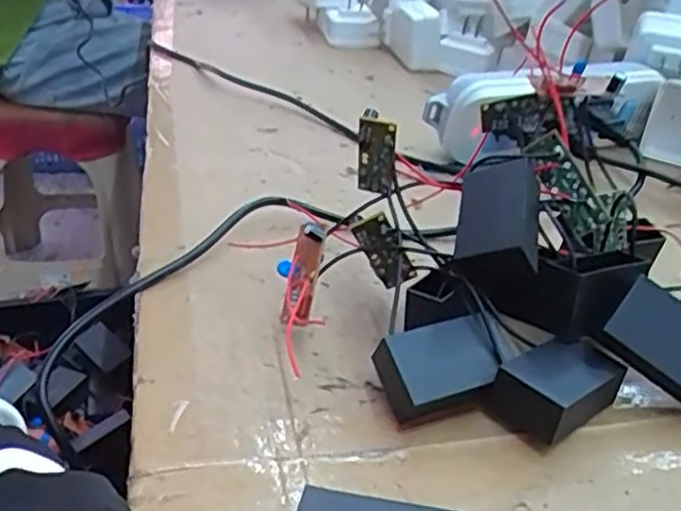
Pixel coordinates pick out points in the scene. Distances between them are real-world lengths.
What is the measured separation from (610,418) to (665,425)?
0.072 feet

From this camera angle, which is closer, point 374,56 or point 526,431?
point 526,431

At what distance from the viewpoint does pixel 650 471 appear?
0.829 feet

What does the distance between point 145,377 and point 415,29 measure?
0.511 meters

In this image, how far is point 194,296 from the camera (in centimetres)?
32.2

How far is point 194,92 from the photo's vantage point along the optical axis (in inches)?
23.03

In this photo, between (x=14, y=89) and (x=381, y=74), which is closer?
(x=381, y=74)

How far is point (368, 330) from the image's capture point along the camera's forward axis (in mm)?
316

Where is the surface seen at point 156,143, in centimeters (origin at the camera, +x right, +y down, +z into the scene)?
(-12.0, -7.3, 46.9)

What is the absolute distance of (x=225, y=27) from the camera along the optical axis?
0.760 m

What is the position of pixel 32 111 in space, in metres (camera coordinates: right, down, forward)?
(-0.573, -0.268, 1.345)

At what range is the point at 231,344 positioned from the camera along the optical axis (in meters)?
0.298

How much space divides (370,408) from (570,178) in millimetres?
128

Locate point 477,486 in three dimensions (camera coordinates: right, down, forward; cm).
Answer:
(4.6, 7.8, 24.3)

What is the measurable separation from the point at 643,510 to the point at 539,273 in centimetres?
9.1

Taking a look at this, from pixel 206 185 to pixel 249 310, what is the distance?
13.9cm

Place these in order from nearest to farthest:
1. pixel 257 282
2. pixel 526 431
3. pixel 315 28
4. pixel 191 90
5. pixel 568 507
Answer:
pixel 568 507 → pixel 526 431 → pixel 257 282 → pixel 191 90 → pixel 315 28

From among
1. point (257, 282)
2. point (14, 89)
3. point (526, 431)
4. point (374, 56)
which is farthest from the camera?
point (14, 89)

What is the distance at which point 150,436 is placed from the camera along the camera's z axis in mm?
253

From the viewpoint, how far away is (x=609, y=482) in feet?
0.816

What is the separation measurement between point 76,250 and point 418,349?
1.870 metres

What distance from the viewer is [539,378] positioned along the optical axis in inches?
10.22

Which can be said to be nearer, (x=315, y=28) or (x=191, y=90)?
(x=191, y=90)
